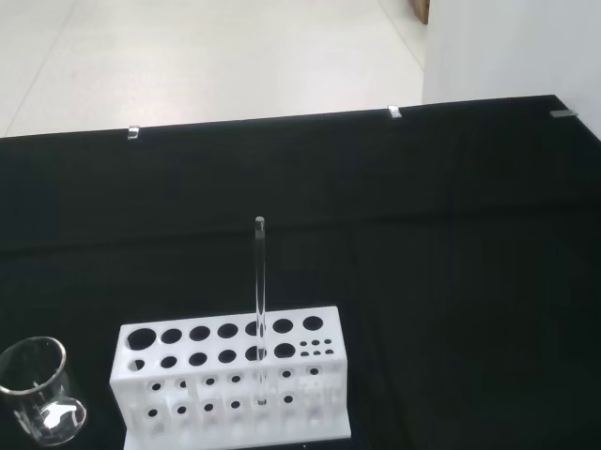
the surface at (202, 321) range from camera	0.6 m
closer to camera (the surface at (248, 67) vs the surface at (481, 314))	the surface at (481, 314)
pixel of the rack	(230, 384)
